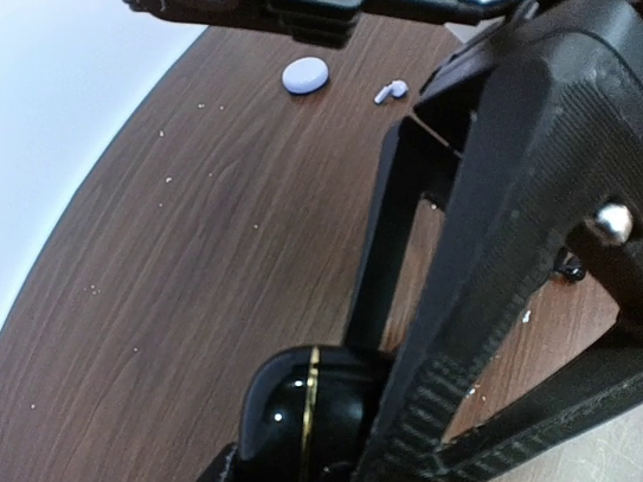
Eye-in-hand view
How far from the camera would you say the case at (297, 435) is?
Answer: 70 mm.
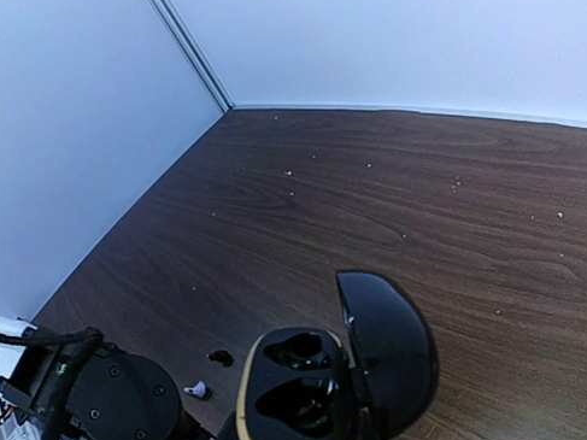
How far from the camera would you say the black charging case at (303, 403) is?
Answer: 77 mm.
